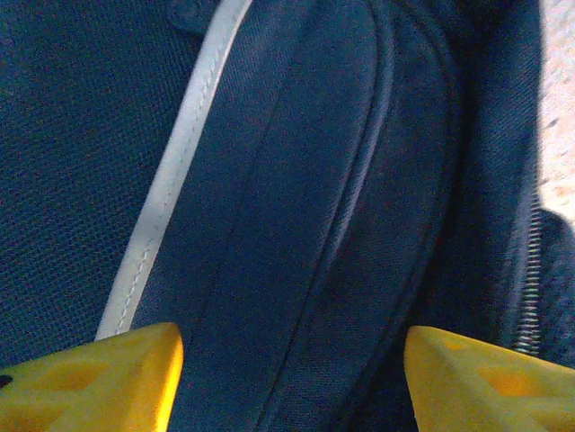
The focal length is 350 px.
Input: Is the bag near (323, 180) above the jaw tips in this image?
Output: yes
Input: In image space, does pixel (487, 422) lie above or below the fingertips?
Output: below
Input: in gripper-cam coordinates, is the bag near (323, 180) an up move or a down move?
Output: up
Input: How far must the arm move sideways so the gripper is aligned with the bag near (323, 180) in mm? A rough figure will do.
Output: right by 9 mm
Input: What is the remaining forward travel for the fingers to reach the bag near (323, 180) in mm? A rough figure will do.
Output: 32 mm
